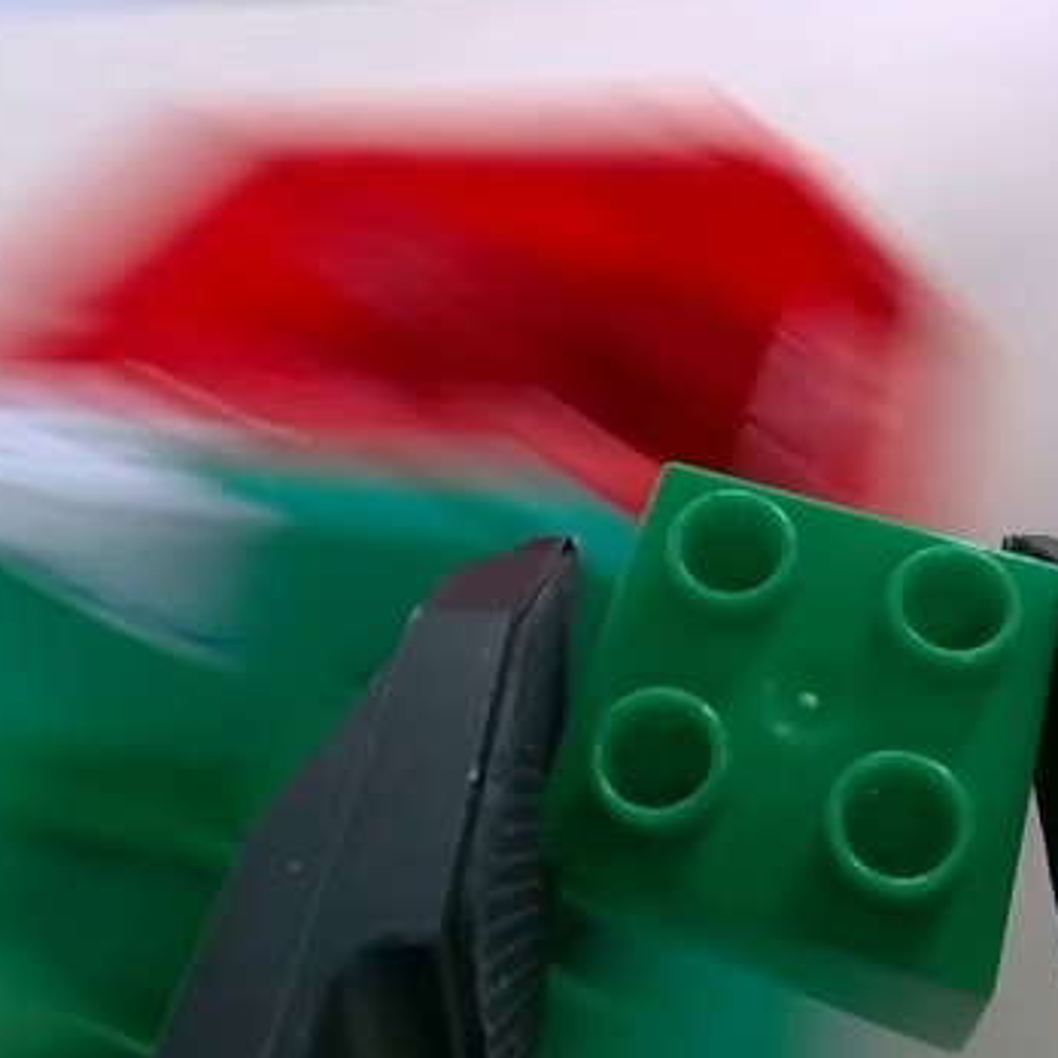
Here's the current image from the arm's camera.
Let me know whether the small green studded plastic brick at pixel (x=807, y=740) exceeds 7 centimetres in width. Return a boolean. False
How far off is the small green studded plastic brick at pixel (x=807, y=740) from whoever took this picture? The distance between the lens and the small green studded plastic brick at pixel (x=807, y=740) is 8.4 centimetres.
